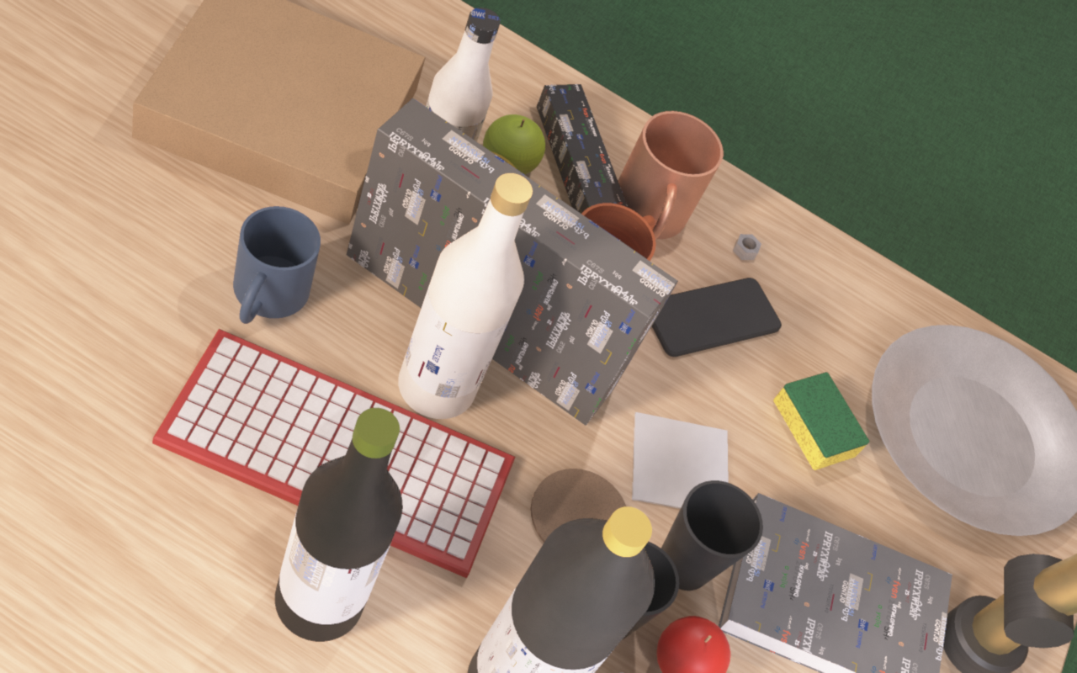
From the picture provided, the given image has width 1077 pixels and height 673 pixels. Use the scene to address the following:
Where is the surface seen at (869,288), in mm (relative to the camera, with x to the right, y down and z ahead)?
(372, -53, 1530)

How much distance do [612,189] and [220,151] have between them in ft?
1.342

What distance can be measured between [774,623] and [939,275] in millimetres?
1372

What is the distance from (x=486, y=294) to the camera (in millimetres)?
1134

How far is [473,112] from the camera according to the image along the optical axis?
1.332 metres

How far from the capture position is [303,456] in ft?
3.977

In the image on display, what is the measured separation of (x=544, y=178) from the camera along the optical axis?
149.3 cm

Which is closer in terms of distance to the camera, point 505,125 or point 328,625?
point 328,625

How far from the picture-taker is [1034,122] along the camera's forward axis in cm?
276.5

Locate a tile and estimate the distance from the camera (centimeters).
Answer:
(675, 458), 133.2 centimeters

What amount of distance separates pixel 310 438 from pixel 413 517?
4.63 inches

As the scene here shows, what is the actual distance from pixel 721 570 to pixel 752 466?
0.562 feet

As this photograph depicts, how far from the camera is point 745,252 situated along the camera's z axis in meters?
1.494

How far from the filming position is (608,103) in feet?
5.196

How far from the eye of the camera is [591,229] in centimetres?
121.4

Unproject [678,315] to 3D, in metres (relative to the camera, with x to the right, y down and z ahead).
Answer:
(0.147, -0.022, 1.425)

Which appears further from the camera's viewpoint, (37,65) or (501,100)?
(501,100)

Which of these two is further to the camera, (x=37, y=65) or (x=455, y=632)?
(x=37, y=65)
